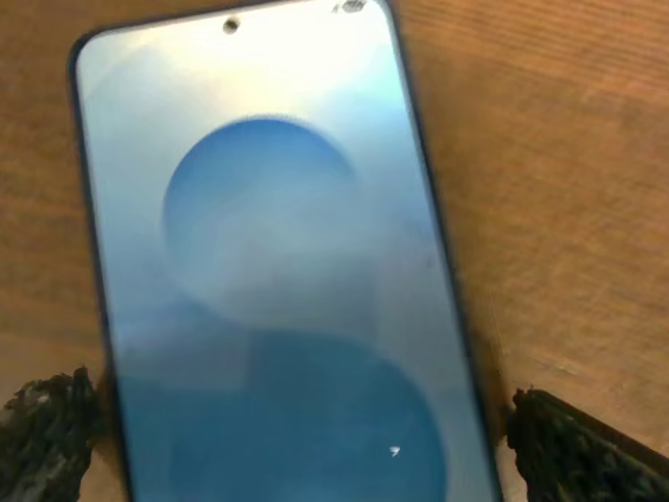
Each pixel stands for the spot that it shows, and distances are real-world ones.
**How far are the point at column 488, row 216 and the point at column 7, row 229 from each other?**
Approximately 11.6 cm.

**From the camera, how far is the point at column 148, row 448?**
Approximately 9.4 cm.

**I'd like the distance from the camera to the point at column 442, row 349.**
Approximately 10.2 cm.

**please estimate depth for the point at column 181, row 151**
Approximately 10.0 cm.

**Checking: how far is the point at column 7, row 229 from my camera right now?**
Approximately 10.3 cm.

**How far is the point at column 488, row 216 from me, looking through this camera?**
Approximately 11.3 cm.

